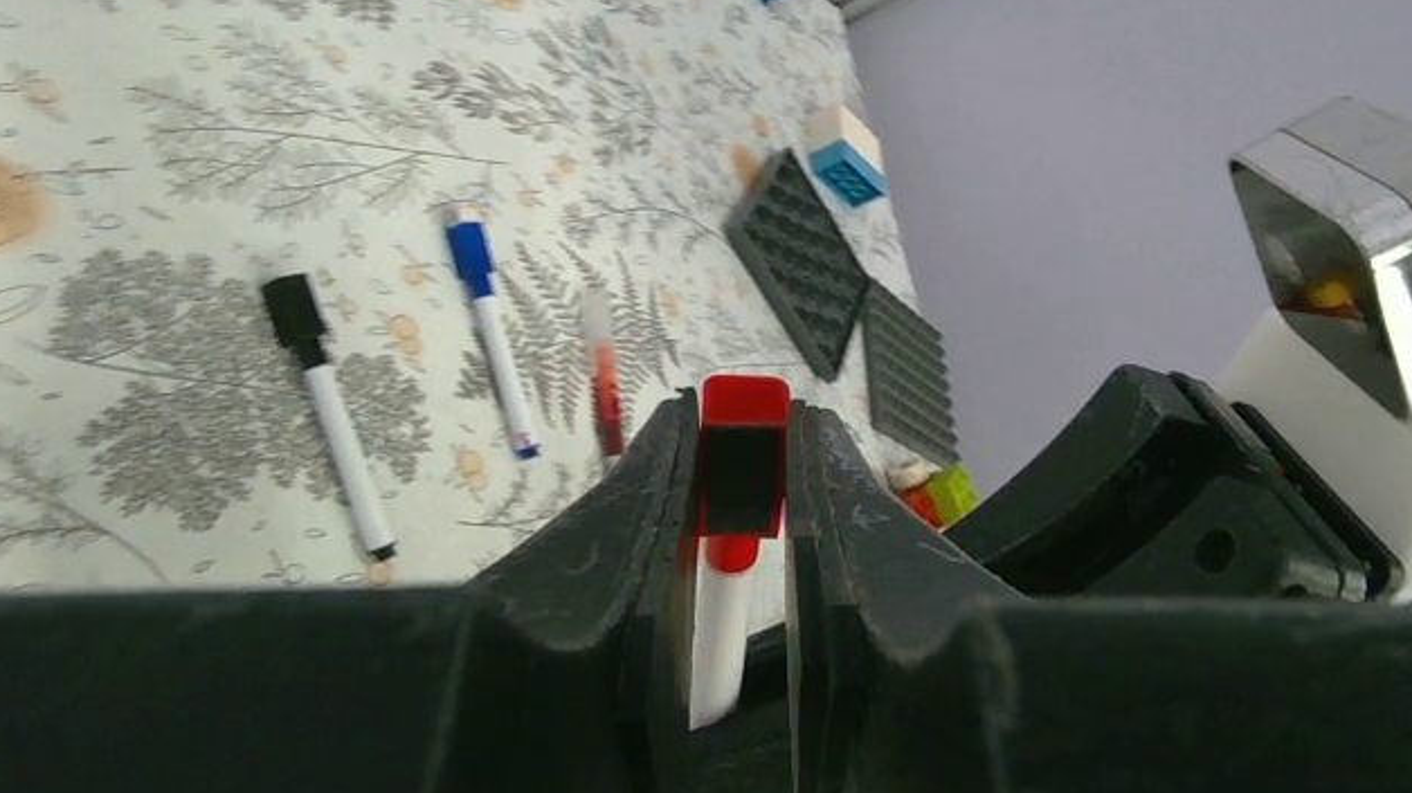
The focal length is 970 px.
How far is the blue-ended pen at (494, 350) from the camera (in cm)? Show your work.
Physical size ≈ 10.3 cm
Edge pixels: (462, 221), (521, 456)
Size in the image = √((521 − 462)² + (456 − 221)²) = 242 px
Distance = focal length × physical size ÷ size in the image = 970 × 10.3 ÷ 242 = 41.3 cm
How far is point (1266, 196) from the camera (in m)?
0.162
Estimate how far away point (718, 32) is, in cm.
69.9
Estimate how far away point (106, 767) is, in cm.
3.0
